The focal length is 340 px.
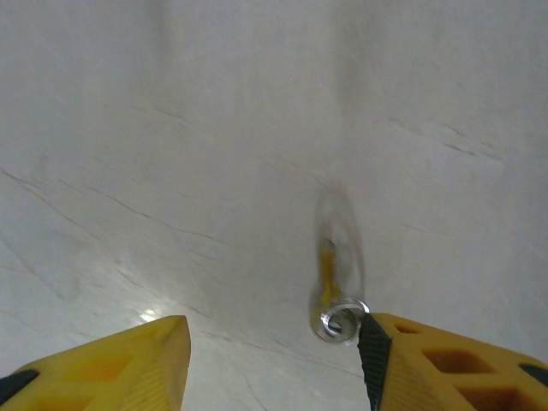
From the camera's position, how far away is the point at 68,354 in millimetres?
70

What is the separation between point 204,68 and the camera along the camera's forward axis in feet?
0.348

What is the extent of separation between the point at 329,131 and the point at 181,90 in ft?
0.160

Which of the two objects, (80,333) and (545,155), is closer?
(545,155)

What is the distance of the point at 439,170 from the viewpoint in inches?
4.03

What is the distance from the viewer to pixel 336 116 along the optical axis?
0.340ft

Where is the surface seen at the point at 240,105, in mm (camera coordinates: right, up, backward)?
(-9, 32, -106)

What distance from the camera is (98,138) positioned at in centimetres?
11.2

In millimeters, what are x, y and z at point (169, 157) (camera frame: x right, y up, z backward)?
(-33, 16, -111)

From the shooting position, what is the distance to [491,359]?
65 mm

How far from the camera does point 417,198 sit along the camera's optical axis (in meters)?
0.104

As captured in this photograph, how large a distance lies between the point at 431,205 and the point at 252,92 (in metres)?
0.066

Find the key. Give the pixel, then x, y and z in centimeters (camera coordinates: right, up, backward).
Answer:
(333, 291), at (2.1, -2.8, -11.0)

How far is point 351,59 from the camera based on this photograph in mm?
101

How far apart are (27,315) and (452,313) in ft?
0.486

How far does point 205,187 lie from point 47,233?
60 mm
